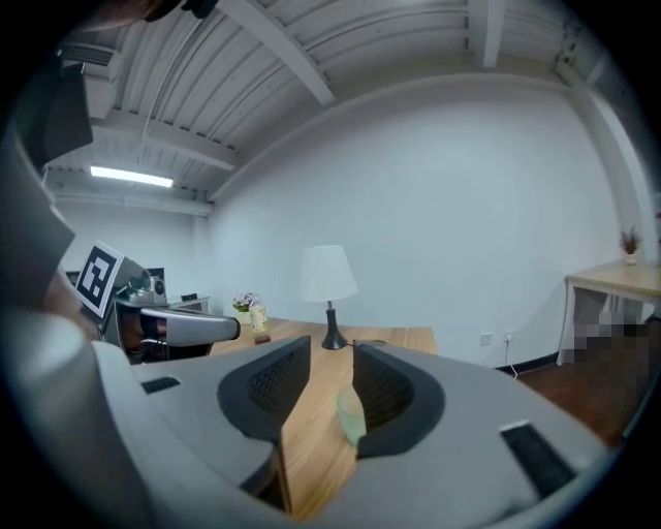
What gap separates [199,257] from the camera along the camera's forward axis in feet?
8.392

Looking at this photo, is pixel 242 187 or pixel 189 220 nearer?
pixel 242 187

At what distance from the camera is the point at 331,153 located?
127.4 cm

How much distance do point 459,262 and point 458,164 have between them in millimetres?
707

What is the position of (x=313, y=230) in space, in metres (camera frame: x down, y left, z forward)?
(-0.273, 0.158, 1.423)

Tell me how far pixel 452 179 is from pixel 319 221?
44.02 inches

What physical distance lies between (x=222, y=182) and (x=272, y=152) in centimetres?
114.7

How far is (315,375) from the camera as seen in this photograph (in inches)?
14.02

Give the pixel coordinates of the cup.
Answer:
(350, 411)

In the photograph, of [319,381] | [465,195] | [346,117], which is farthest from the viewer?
[346,117]

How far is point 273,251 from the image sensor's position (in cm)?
168.8

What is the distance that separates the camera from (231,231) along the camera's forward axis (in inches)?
82.87

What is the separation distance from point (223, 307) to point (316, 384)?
9.368 ft

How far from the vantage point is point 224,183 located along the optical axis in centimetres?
204.6

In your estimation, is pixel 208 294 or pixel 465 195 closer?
pixel 465 195

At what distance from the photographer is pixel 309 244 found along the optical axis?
145.4cm

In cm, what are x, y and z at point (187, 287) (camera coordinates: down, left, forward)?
(55.7, 290.9, 249.2)

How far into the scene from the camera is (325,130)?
4.164ft
